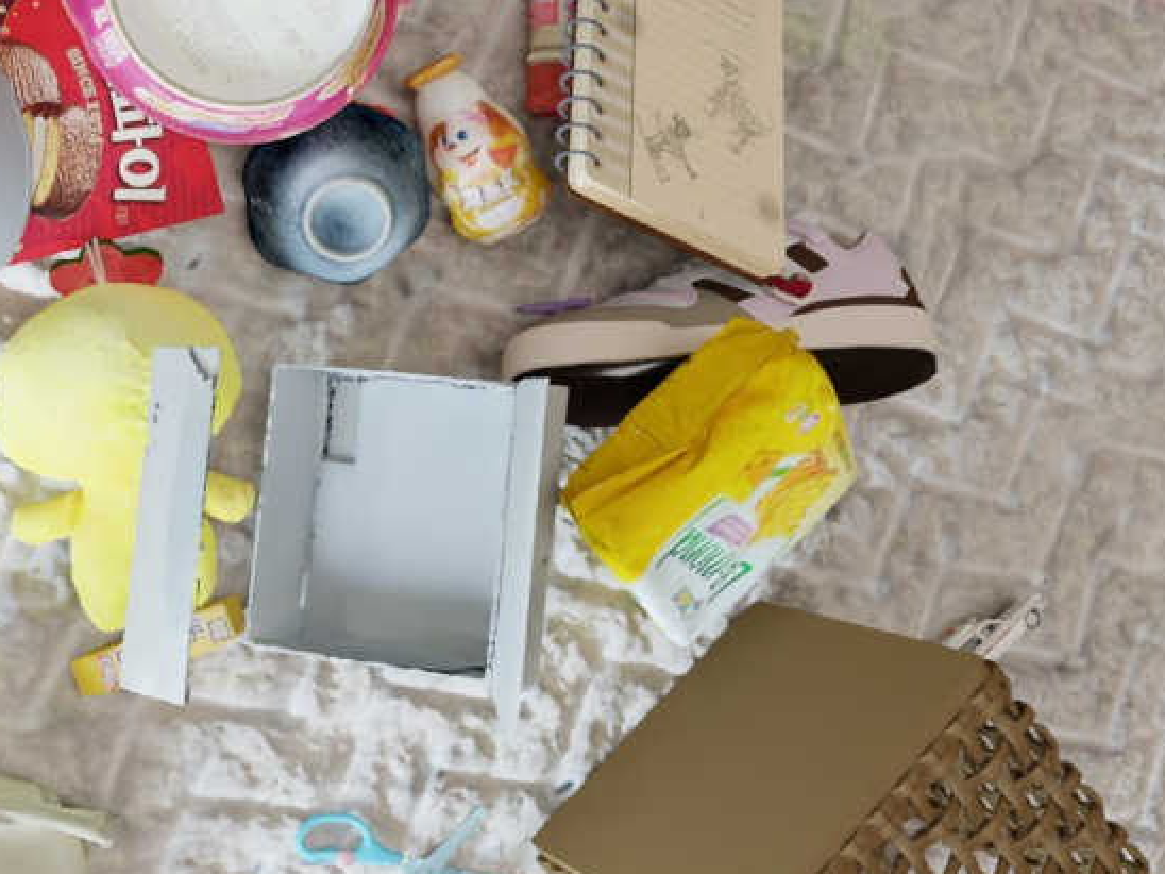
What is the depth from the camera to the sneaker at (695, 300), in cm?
119.3
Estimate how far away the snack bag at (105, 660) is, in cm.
108.3
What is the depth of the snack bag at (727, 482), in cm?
111.6
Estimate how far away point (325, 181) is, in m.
1.06
